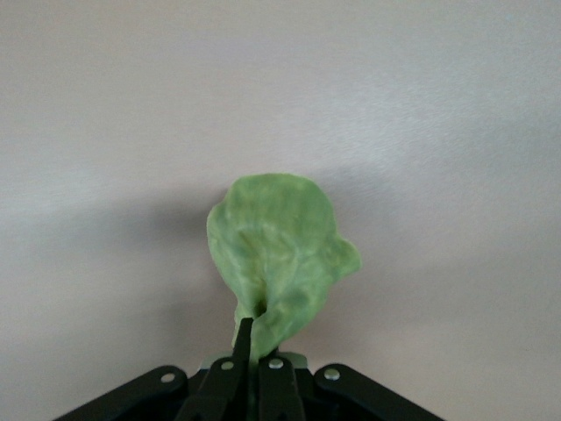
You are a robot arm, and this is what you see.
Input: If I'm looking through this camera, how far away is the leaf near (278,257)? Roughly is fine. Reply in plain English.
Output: The leaf near (278,257) appears at a camera distance of 15cm.
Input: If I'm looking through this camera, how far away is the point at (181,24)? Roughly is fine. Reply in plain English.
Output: The point at (181,24) appears at a camera distance of 19cm.
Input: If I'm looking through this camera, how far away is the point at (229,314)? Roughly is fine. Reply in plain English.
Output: The point at (229,314) appears at a camera distance of 20cm.
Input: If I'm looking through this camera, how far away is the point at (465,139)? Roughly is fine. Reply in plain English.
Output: The point at (465,139) appears at a camera distance of 19cm.
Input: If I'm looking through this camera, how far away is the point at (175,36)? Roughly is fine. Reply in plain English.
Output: The point at (175,36) appears at a camera distance of 19cm.
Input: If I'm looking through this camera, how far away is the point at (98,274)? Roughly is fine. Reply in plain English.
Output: The point at (98,274) appears at a camera distance of 20cm.
